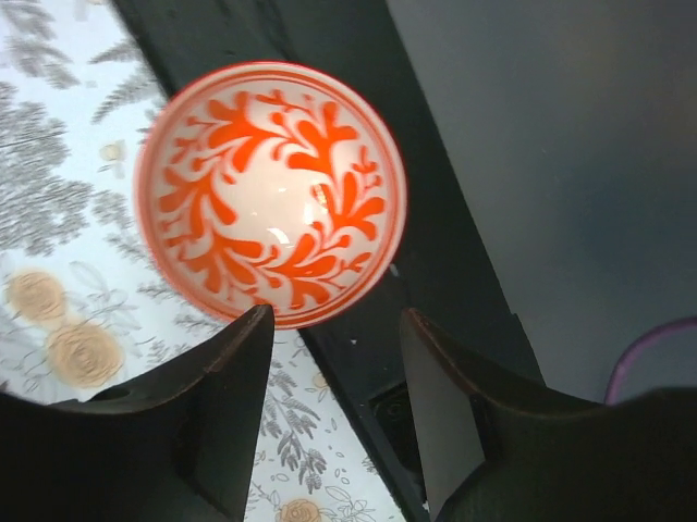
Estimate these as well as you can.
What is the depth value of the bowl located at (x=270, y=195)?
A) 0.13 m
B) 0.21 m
B
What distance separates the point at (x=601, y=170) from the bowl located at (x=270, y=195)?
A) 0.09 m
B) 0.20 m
B
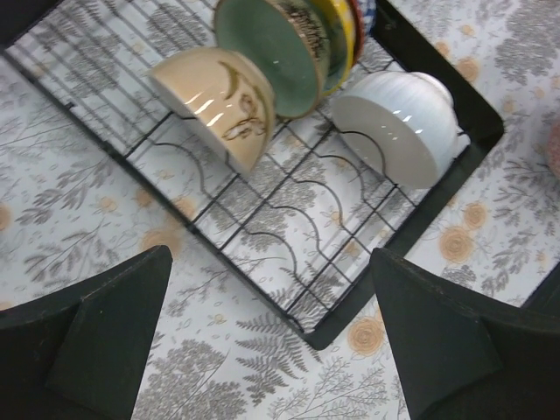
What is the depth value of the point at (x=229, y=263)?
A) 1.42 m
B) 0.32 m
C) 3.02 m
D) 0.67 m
B
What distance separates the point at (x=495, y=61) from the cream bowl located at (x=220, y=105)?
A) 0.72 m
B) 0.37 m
B
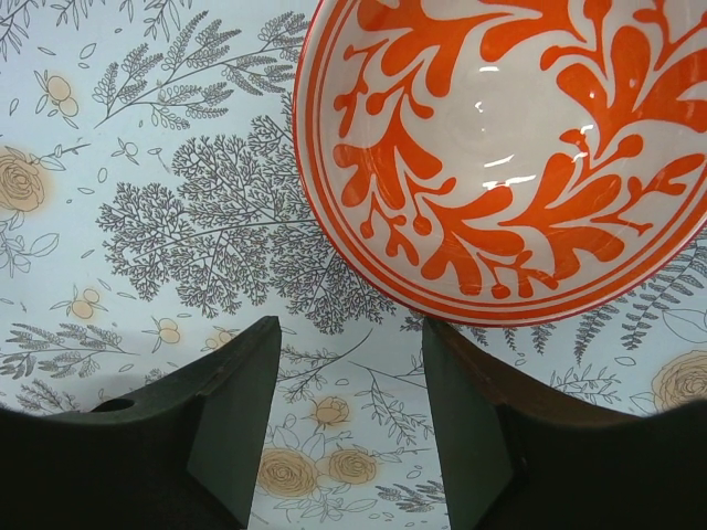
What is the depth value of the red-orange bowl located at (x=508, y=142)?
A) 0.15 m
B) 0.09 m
A
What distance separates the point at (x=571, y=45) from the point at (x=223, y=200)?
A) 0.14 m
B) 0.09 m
A
